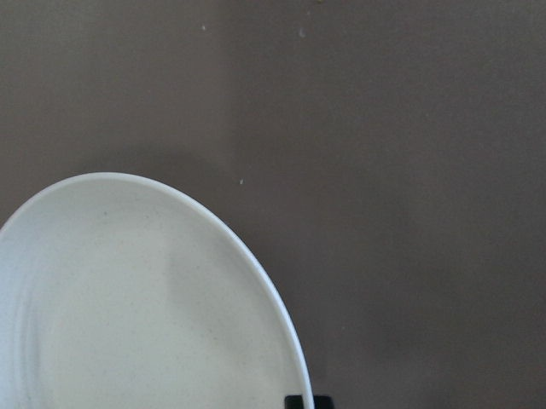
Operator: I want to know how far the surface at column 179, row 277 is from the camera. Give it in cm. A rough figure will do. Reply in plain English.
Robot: Approximately 19 centimetres.
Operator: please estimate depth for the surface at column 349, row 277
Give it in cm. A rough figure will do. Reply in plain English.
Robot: That's 17 centimetres.
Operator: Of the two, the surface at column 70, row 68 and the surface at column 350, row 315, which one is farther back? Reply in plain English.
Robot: The surface at column 70, row 68 is further away.
